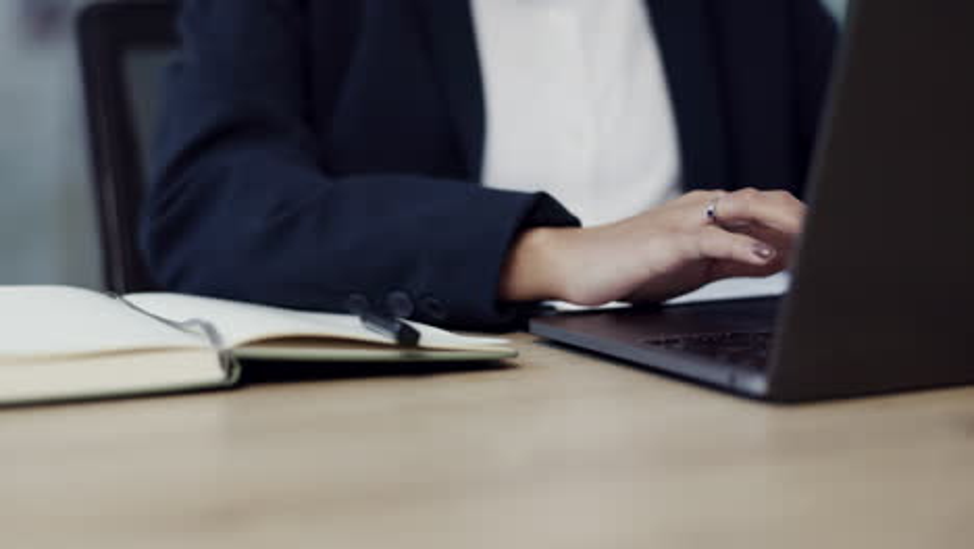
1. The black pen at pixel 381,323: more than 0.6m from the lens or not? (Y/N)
Y
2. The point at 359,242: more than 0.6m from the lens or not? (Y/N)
Y
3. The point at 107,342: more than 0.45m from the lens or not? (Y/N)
Y
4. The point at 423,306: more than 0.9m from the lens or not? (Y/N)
Y
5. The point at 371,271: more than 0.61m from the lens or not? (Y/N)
Y
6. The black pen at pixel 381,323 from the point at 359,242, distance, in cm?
~22.0cm
